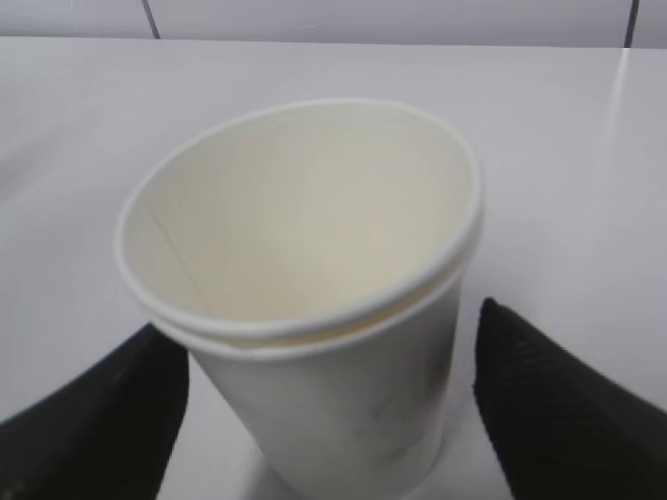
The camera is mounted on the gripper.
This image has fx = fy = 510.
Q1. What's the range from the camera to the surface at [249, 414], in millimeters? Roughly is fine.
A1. around 100 mm

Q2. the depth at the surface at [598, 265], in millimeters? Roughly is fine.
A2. around 186 mm

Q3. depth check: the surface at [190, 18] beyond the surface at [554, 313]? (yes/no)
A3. yes

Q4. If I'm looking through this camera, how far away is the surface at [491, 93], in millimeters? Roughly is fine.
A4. around 299 mm

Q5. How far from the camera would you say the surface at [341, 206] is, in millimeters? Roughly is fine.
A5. around 125 mm

